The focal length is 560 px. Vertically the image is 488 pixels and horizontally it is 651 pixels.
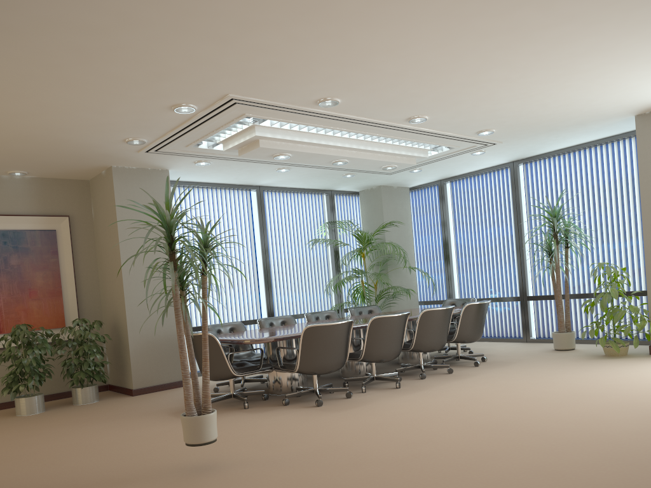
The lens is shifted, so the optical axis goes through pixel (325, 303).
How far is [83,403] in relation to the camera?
710 centimetres

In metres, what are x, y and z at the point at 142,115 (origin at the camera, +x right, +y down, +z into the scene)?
(-1.79, -1.84, 5.49)

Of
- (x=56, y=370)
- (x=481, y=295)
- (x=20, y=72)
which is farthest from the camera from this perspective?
(x=481, y=295)

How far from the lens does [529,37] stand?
4.42m

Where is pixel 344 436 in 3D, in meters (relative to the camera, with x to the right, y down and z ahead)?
(0.16, 1.07, 4.53)

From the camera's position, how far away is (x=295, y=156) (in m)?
6.93

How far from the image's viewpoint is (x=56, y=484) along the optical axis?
3920 millimetres

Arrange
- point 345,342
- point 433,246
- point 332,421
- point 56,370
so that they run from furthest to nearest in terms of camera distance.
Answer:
point 433,246 > point 56,370 > point 345,342 > point 332,421

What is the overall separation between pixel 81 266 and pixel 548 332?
734cm

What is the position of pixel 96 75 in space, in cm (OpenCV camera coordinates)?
(-181, -181, 444)

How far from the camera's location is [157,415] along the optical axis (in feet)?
19.8

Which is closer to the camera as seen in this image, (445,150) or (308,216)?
(445,150)

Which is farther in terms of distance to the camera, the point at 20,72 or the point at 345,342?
the point at 345,342

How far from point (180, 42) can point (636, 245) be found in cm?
699

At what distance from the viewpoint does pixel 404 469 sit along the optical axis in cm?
361

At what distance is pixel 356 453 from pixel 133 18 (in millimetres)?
3289

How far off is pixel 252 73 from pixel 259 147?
1674mm

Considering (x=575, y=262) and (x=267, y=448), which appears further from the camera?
(x=575, y=262)

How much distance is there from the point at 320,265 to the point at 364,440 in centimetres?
642

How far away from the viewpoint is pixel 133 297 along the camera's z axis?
24.4 ft

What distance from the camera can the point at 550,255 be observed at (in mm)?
8224

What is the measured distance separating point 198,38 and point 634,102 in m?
5.17

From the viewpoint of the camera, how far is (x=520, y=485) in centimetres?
317
